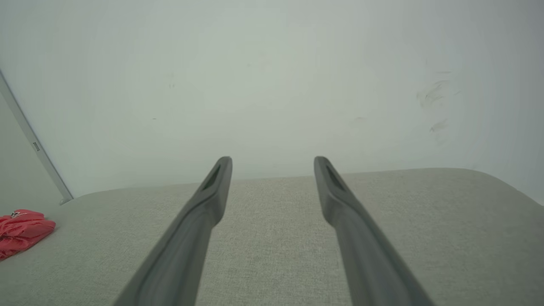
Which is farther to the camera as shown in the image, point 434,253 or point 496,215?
point 496,215

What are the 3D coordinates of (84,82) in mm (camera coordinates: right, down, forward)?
(-642, -236, 690)

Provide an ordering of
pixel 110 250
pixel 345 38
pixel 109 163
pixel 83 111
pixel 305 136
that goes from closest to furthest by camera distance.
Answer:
pixel 110 250 → pixel 345 38 → pixel 305 136 → pixel 83 111 → pixel 109 163

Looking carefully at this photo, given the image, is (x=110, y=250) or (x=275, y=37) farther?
(x=275, y=37)

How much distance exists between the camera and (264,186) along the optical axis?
46.7 centimetres

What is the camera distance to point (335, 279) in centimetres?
23.9

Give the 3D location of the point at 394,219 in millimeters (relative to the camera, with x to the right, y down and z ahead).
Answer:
(188, 105, 309)

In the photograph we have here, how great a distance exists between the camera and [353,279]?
0.062m

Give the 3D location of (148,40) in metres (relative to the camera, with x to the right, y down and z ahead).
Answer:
(-0.361, -0.326, 0.601)

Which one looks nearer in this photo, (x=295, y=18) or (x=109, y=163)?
(x=295, y=18)

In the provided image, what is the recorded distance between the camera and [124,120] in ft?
2.380

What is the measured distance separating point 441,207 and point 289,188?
259 mm

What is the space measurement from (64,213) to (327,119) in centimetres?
76.4

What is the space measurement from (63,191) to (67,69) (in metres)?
0.582

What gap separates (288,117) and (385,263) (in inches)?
22.91

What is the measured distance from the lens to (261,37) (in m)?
0.549

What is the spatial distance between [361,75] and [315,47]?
0.144m

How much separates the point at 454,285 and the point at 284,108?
0.512 meters

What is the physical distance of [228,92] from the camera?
2.045ft

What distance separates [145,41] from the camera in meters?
0.605

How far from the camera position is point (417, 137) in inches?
23.00

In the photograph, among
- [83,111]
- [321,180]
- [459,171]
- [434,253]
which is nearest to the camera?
[321,180]

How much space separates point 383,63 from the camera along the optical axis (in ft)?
1.727
